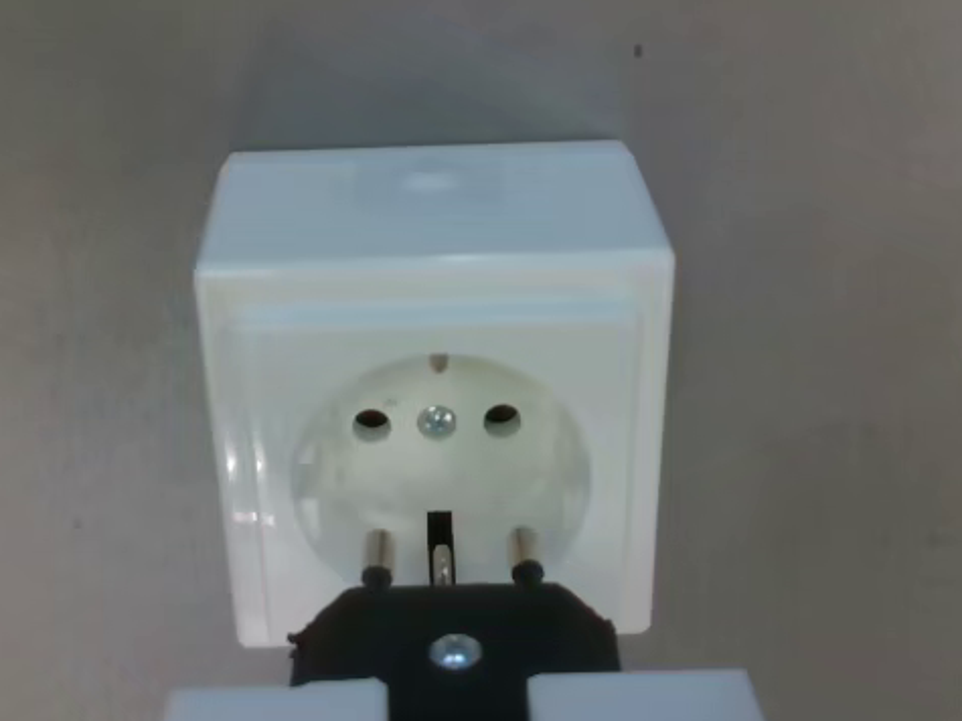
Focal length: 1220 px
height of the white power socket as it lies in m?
0.050
